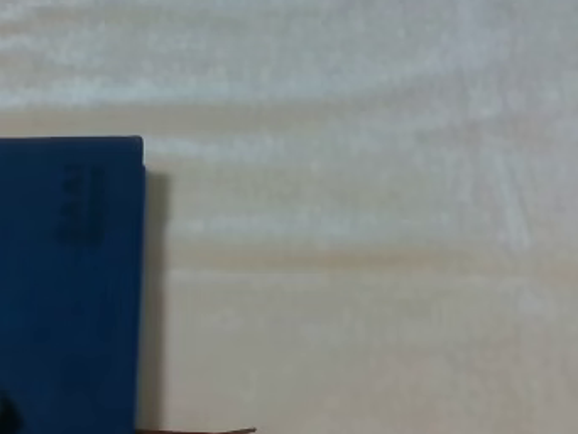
What's the z-distance of the point at (348, 336) from the camera?
The estimated depth of the point at (348, 336) from the camera is 0.412 m.
Let me know the depth of the point at (51, 34).
From the viewpoint of this photo, the point at (51, 34) is 0.504 m away.
How far from the point at (51, 34) is the point at (398, 328)?
The Euclidean distance from the point at (398, 328) to the point at (51, 34) measures 0.228 m.
what depth is the point at (10, 68) at
The scene depth at the point at (10, 68) is 0.488 m.
Find the depth of the point at (398, 328).
The point at (398, 328) lies at roughly 0.416 m from the camera.
what is distance of the point at (362, 24) to the camera
The point at (362, 24) sits 0.521 m from the camera.
